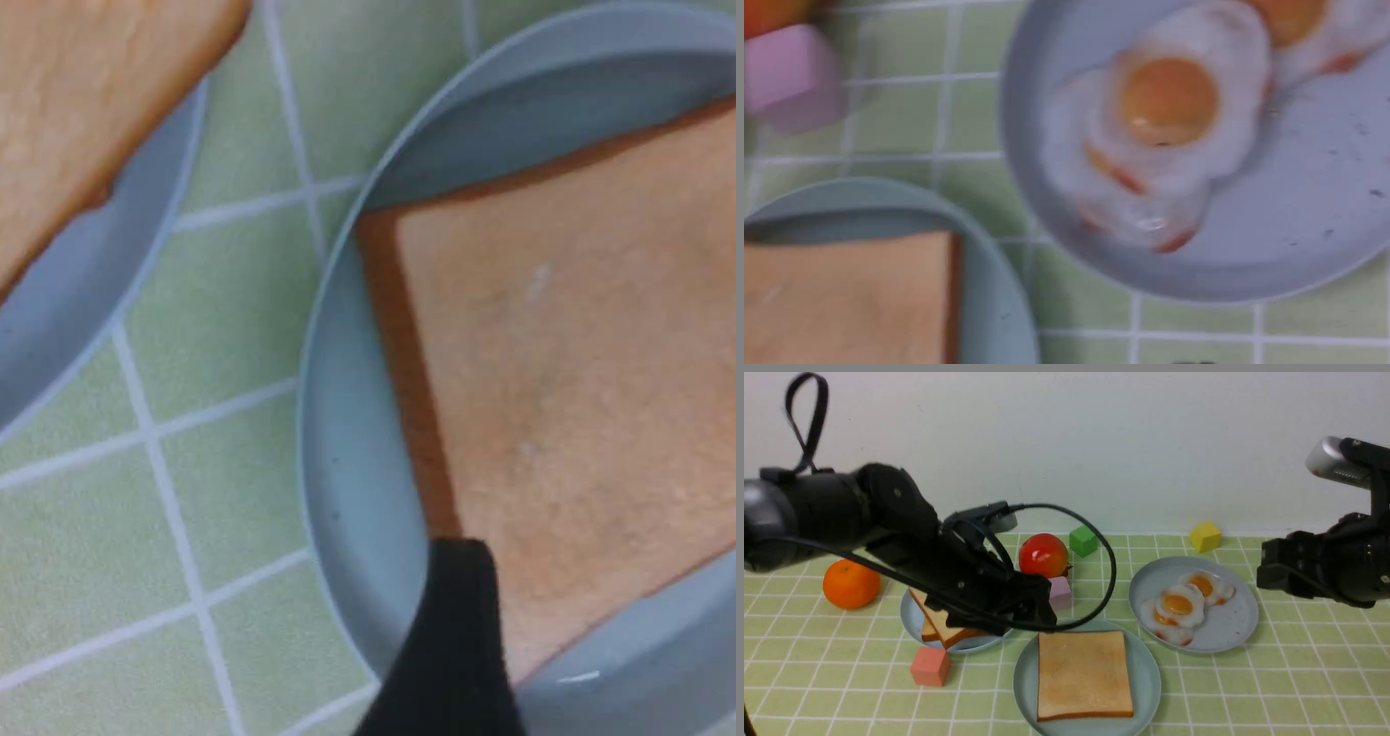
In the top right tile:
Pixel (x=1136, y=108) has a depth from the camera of 33.9 centimeters.
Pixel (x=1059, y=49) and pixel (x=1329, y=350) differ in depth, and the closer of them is pixel (x=1329, y=350).
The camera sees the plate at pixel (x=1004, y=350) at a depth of 33.9 centimeters.
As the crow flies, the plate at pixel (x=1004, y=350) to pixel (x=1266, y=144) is 13.7 centimeters.
